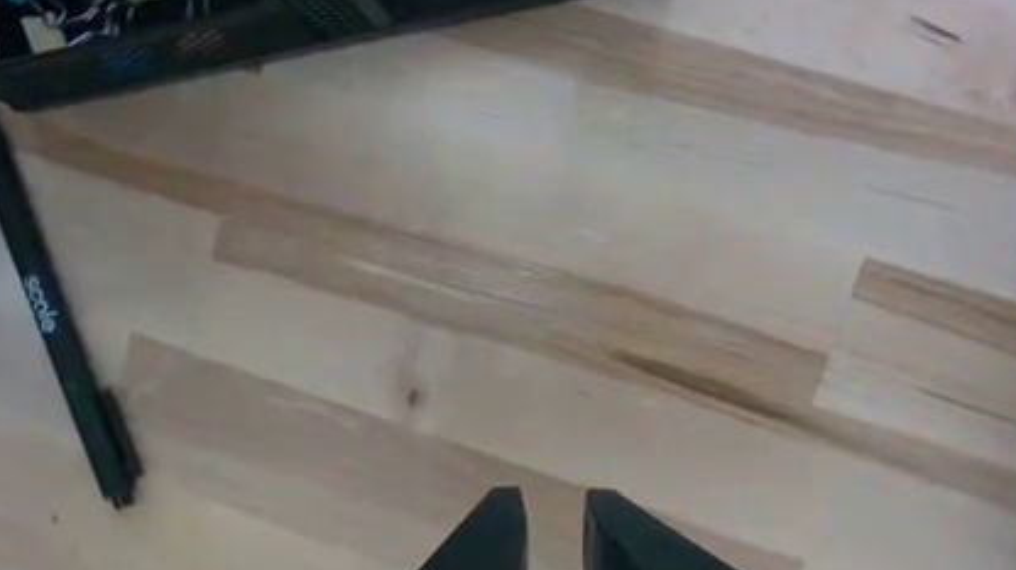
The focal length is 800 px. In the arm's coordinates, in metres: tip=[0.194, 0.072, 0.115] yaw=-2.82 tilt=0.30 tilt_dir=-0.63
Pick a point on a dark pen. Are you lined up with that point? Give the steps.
Dark pen: pixel (94, 409)
Going straight down, the gripper lands at: (607, 399)
Offset right in the picture ≈ -0.163 m
Offset up in the picture ≈ -0.007 m
Picture right, in the arm's axes = (cos(yaw), sin(yaw)) = (cos(-2.82), sin(-2.82)) = (-0.949, -0.316)
Picture up, in the arm's axes = (-sin(yaw), cos(yaw)) = (0.316, -0.949)
Move = offset right * picture right + offset up * picture up = -0.163 * (-0.949, -0.316) + (-0.007) * (0.316, -0.949) = (0.152, 0.058) m
Target = tip + move = (0.194, 0.072) + (0.152, 0.058) = (0.346, 0.130) m
Distance to move = sqrt(0.152^2 + 0.058^2) = 0.163 m
Lined up (within 0.02 m)? 0.163 >= 0.02, so no
